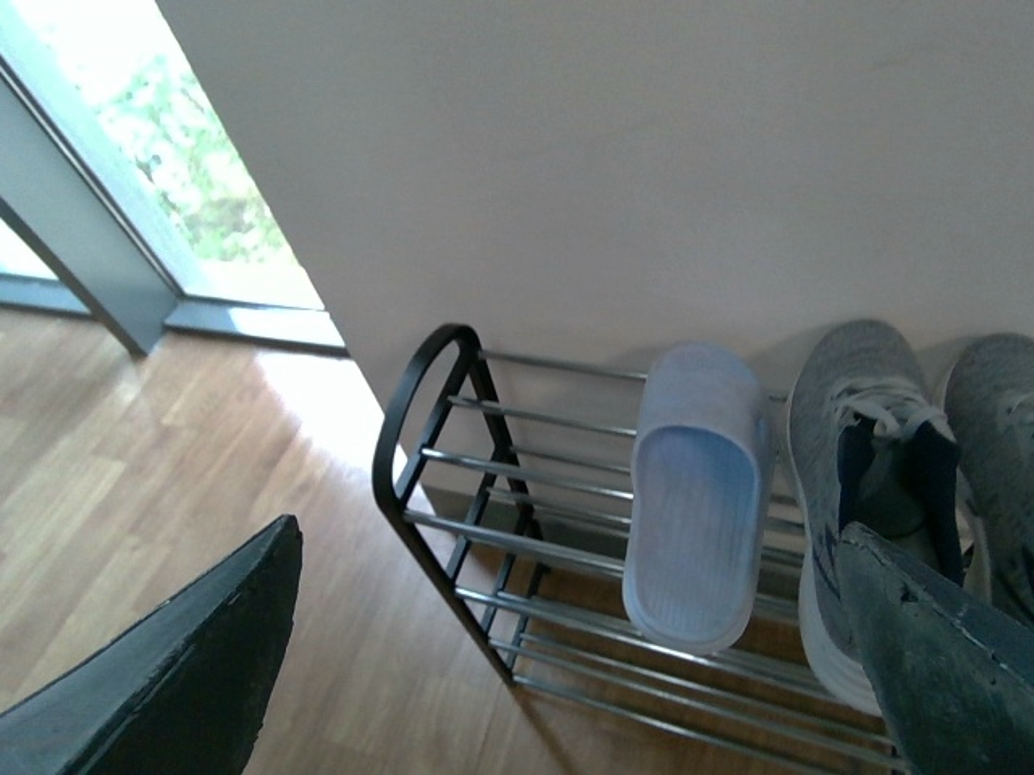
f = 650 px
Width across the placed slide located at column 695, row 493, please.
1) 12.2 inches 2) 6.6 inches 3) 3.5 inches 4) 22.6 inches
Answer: 3
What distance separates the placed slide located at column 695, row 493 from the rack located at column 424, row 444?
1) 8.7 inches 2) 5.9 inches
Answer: 1
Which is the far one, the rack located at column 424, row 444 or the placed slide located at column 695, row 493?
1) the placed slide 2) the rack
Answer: 2
